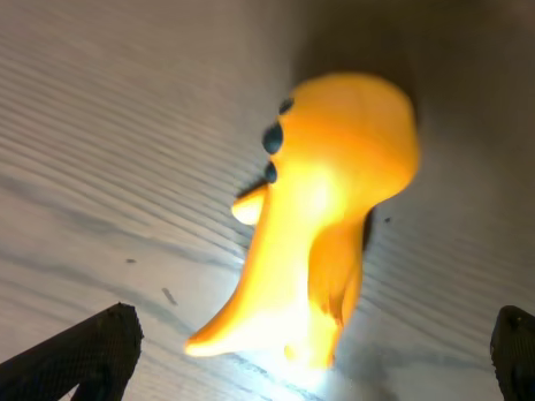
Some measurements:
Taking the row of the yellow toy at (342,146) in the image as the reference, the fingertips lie below it.
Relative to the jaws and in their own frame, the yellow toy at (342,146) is 1.3 centimeters to the right, 2.4 centimeters up and 7.0 centimeters forward.
